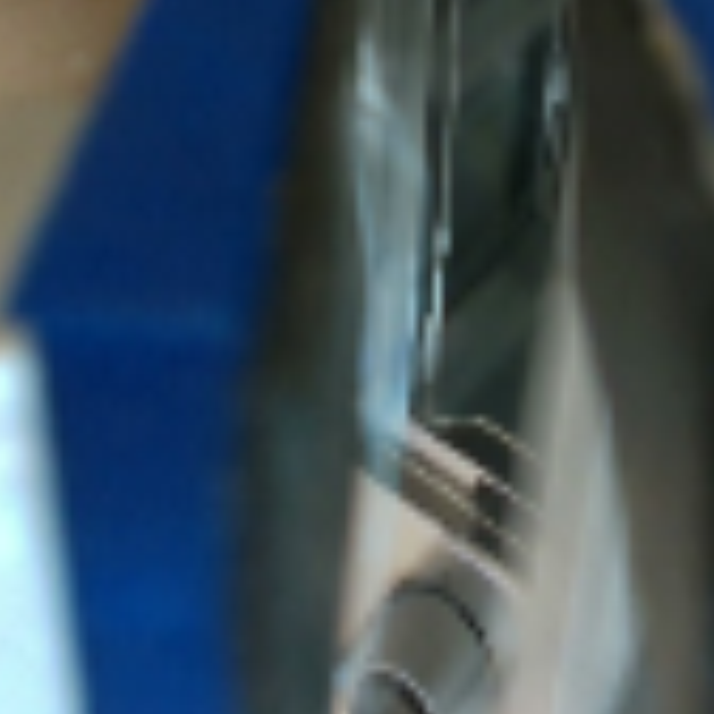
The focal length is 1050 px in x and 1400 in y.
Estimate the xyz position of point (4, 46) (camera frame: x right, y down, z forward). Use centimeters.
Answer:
(-5.5, -3.7, 17.1)

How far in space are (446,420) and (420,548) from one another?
2.4 cm

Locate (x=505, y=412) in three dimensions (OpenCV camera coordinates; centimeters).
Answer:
(3.7, 1.0, 26.2)

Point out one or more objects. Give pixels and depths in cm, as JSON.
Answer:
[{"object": "round knob", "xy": [420, 701], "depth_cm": 24.6}]

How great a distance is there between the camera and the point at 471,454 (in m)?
0.253

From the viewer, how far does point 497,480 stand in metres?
0.249

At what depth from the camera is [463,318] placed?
0.920 feet

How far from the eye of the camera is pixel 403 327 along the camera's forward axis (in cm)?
26.5

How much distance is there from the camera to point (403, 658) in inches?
9.79

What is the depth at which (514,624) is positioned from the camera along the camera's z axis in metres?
0.250

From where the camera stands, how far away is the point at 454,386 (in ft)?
0.879

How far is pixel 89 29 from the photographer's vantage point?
0.184 meters
